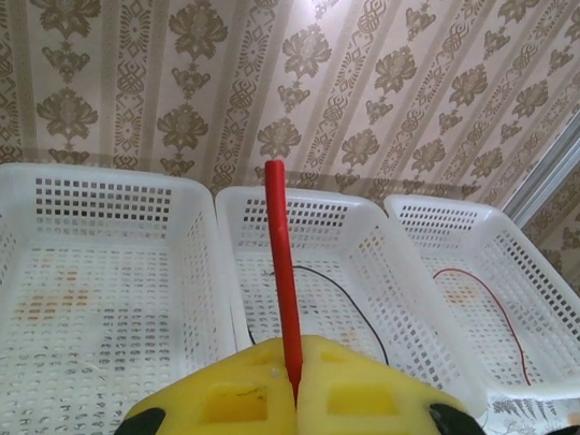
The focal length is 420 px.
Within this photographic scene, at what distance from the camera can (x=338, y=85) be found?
587 millimetres

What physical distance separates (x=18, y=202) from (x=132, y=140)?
157 millimetres

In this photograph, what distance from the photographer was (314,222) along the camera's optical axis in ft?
2.149

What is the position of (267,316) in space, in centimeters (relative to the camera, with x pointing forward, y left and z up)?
(56.4, 2.9, -13.2)

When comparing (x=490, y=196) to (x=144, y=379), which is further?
(x=490, y=196)

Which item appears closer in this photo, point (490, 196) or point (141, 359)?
point (141, 359)

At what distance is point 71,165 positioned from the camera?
52.2cm

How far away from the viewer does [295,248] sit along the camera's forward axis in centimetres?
66.8

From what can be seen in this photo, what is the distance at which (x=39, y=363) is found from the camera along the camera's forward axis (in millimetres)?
436

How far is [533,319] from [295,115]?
501mm

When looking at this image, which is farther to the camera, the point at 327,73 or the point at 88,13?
the point at 327,73

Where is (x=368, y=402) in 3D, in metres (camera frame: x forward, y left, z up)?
(0.074, -0.014, -0.033)

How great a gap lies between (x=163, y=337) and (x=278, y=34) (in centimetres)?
39.6

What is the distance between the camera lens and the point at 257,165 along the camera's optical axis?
64.7 centimetres

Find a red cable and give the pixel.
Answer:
[283,271]

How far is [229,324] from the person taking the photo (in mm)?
419

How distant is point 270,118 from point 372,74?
0.159 meters

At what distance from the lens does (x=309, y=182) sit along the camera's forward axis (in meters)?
0.699
